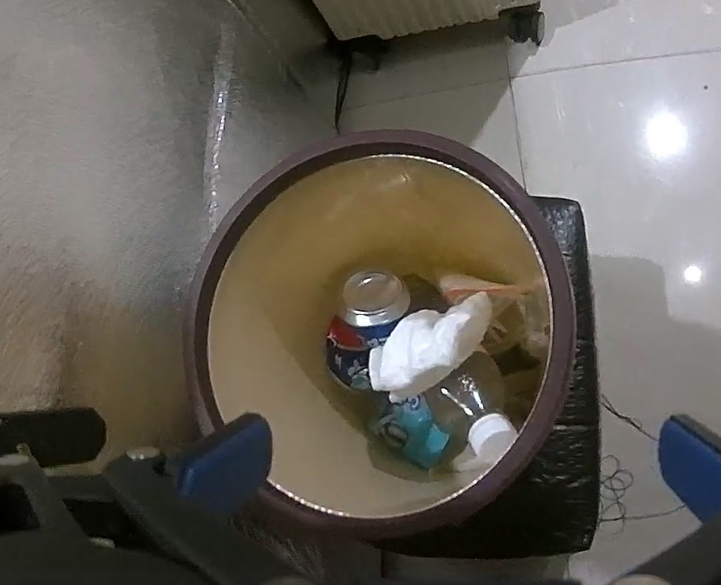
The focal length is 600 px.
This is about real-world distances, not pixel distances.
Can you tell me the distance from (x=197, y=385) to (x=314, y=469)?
107 mm

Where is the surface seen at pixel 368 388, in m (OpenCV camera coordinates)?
(0.006, 0.083, 0.515)

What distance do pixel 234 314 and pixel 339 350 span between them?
0.129 metres

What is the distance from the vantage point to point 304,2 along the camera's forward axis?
2.831ft

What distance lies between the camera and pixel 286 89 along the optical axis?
0.779m

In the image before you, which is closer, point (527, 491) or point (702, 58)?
point (527, 491)

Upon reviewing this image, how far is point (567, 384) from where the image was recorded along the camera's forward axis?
0.978ft

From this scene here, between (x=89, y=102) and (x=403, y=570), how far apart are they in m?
0.702

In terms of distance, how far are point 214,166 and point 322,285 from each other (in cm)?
19.2

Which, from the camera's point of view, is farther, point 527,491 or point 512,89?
point 512,89

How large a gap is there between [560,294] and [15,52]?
1.271ft

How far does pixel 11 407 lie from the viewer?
322 millimetres

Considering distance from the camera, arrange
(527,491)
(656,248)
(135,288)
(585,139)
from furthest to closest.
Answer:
1. (585,139)
2. (656,248)
3. (527,491)
4. (135,288)

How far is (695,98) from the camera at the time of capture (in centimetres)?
78.1

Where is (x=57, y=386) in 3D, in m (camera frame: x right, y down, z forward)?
(-0.205, 0.062, 0.363)

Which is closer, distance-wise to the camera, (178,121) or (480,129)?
(178,121)

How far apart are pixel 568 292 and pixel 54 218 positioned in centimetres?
33.8

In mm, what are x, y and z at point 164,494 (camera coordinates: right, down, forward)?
(-30, 29, 82)

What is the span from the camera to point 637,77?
2.697ft

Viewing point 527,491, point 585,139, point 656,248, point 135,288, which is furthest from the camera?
point 585,139

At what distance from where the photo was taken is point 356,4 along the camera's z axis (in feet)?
2.792

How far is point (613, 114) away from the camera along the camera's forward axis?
2.708ft

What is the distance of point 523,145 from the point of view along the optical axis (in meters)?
0.867
